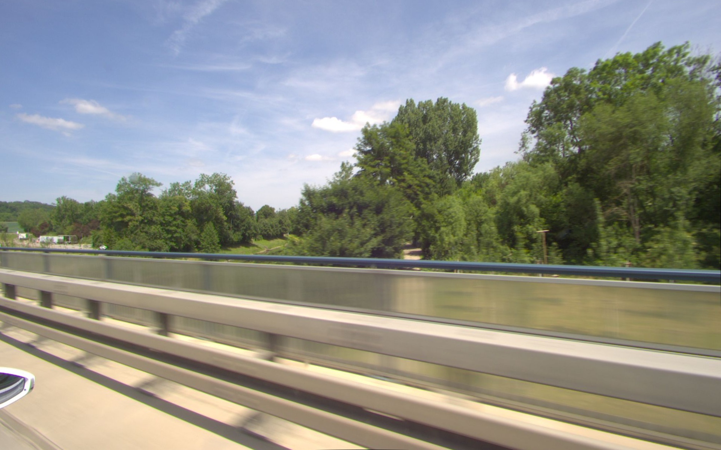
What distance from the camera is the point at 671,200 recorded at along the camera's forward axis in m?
31.5

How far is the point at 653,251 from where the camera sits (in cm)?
2704

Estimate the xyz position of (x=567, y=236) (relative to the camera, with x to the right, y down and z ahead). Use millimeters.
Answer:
(22184, 468, 39605)

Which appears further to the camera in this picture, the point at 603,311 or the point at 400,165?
the point at 400,165

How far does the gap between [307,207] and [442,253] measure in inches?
732

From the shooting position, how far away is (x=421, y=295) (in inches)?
1288

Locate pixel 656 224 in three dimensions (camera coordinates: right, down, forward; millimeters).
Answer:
(26774, -616, 33372)

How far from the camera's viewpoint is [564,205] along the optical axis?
138ft

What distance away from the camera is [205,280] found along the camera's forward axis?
4.37m

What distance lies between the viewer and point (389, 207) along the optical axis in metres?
27.7

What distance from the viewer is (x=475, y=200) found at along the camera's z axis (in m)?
45.4

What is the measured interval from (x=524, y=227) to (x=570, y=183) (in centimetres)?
593

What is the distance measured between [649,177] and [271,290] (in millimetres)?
41017

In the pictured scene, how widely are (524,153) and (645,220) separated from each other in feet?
87.9

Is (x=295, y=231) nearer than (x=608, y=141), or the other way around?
(x=295, y=231)

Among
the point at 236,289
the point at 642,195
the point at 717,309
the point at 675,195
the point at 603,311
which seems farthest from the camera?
the point at 642,195

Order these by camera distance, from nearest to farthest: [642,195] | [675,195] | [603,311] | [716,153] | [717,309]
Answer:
[603,311], [717,309], [675,195], [642,195], [716,153]

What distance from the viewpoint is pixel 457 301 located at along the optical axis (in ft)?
95.6

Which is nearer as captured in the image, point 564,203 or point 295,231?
point 295,231

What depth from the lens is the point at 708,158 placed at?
112 ft

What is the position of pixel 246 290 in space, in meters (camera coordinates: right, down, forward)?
(-1.26, 0.62, 4.07)

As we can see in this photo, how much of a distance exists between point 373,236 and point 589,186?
28.6 meters

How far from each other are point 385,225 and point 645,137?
2693 cm
